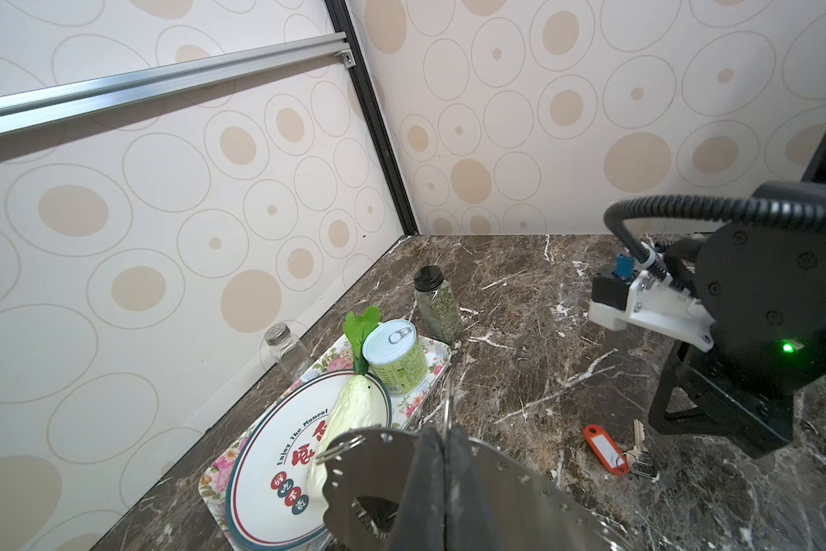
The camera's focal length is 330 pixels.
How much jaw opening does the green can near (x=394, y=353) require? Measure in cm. Around 6.7 centimeters, I'd say.
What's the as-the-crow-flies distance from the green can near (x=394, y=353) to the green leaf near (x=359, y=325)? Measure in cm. Looks like 6.2 centimeters.
